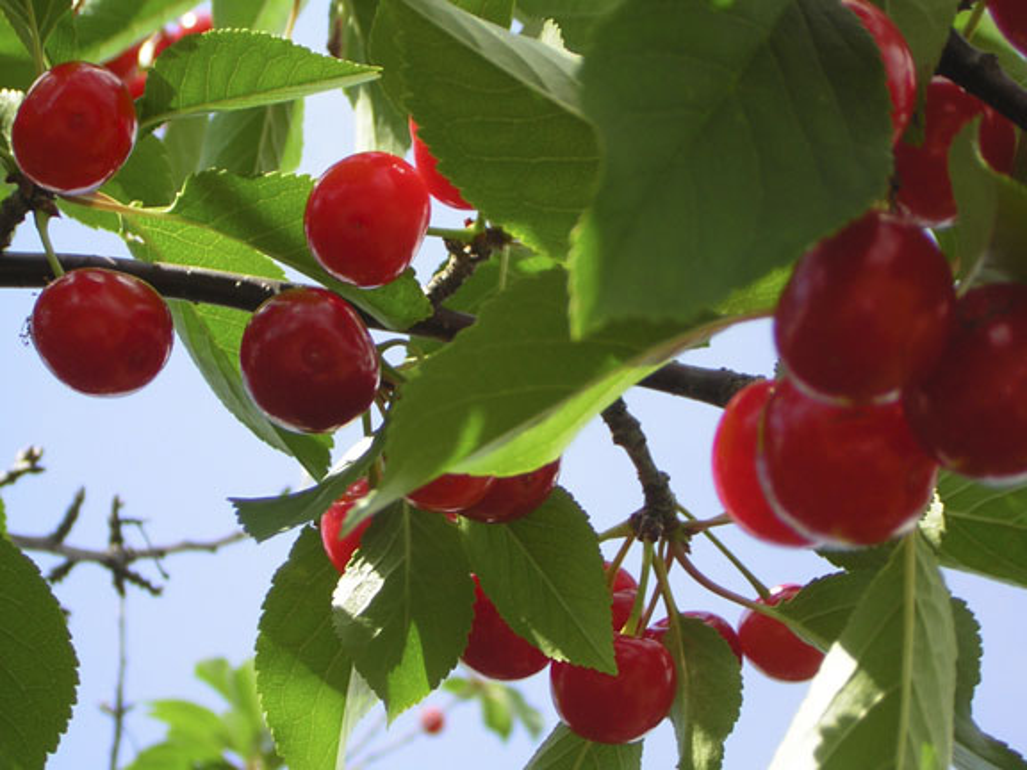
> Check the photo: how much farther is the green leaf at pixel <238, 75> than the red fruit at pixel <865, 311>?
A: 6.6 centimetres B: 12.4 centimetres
B: 12.4 centimetres
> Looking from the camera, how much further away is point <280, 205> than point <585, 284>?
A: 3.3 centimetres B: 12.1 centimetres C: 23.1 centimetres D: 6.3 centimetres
B: 12.1 centimetres
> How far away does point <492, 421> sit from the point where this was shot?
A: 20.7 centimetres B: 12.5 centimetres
A: 20.7 centimetres
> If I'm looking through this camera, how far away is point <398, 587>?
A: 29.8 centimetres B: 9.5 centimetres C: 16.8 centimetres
A: 29.8 centimetres
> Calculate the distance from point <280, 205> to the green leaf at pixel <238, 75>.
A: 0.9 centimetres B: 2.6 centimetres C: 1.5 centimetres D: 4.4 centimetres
B: 2.6 centimetres
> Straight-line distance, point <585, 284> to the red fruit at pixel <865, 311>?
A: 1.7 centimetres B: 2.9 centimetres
B: 2.9 centimetres
